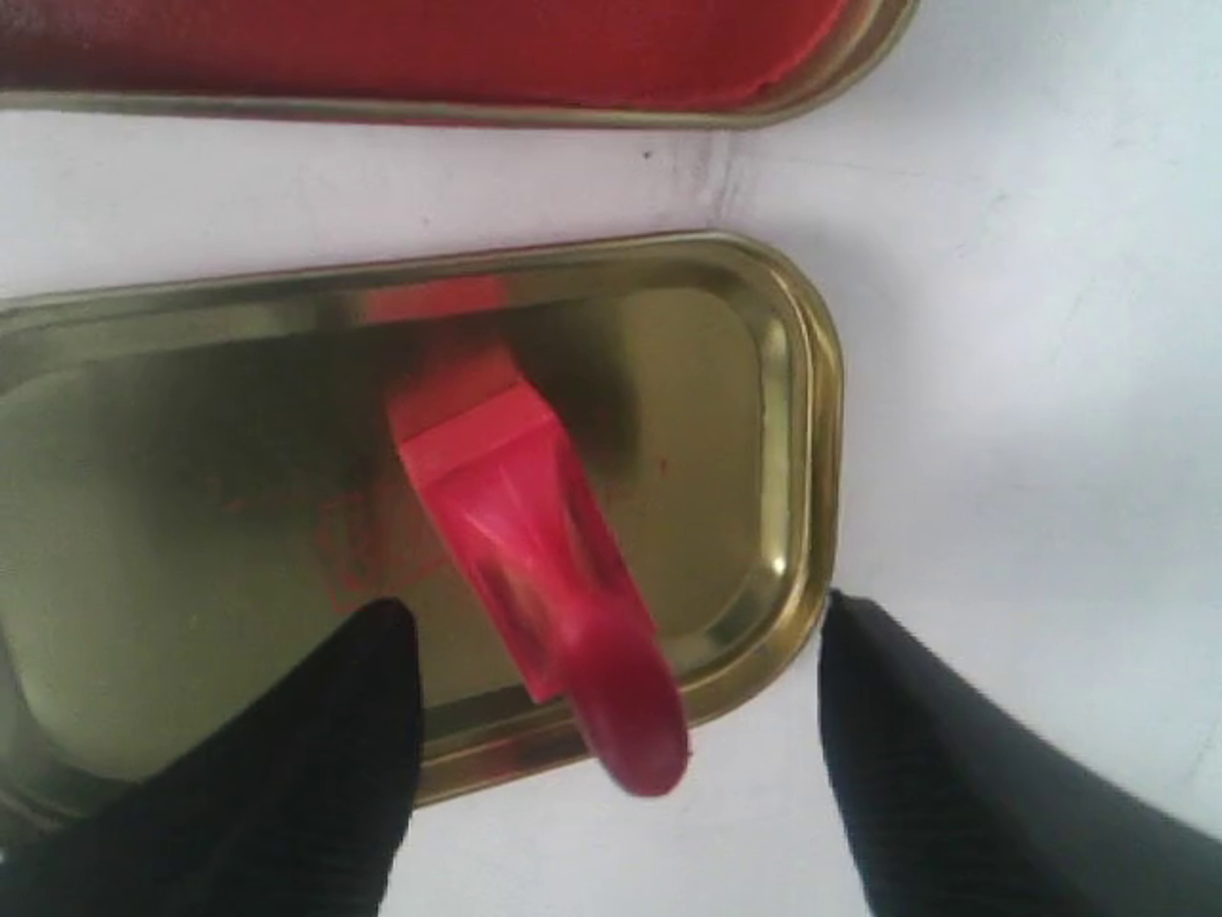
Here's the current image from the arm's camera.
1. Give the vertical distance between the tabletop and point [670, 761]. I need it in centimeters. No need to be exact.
Relative to the tabletop, the height of point [670, 761] is 5 cm.
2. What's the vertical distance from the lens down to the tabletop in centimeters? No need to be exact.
The lens's height over the tabletop is 13 cm.
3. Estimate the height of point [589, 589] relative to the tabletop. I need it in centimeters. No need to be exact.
Measured up from the tabletop, point [589, 589] is at 4 cm.
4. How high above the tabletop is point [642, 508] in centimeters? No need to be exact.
Relative to the tabletop, the height of point [642, 508] is 0 cm.
